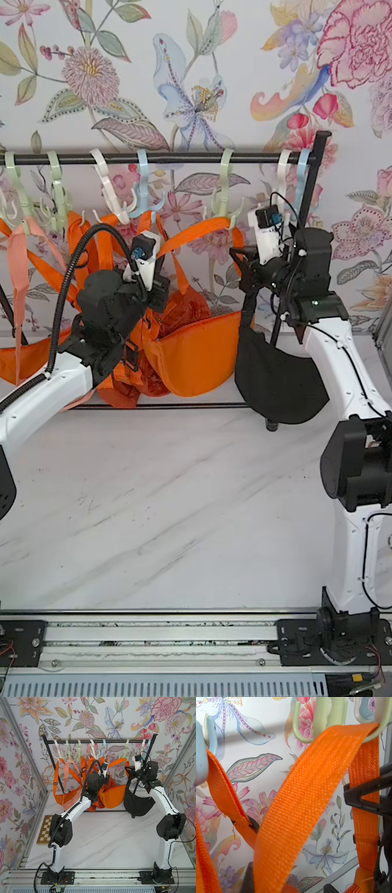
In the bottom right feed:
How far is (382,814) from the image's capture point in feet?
0.539

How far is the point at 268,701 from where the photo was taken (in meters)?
0.302

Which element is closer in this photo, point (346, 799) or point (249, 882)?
point (249, 882)

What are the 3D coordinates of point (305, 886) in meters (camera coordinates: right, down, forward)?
(0.035, 0.300, 0.511)

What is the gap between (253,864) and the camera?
0.081 meters

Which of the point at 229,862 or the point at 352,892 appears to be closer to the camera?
the point at 352,892

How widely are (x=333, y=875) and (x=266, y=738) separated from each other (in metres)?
0.510

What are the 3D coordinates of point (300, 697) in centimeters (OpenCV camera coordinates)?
(1.2, -22.3, 34.8)

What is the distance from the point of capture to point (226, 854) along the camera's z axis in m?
0.313

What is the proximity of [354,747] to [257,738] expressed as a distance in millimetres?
267

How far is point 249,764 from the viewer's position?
11.93 inches

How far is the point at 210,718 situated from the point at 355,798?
26.9 cm

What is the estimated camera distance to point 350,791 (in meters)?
0.168

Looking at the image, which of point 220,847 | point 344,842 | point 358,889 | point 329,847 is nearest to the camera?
point 358,889

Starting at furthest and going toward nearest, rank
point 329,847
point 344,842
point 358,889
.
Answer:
1. point 344,842
2. point 329,847
3. point 358,889

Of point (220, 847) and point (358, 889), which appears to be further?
point (220, 847)

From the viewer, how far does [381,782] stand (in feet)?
0.495

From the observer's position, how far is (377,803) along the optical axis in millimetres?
164

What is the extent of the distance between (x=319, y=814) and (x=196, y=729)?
0.074m

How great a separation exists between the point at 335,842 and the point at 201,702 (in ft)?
1.909

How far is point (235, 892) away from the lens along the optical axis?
0.350 meters

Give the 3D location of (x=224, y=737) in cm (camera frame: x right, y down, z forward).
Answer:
(-14.4, -11.3, 25.9)

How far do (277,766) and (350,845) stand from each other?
454 millimetres
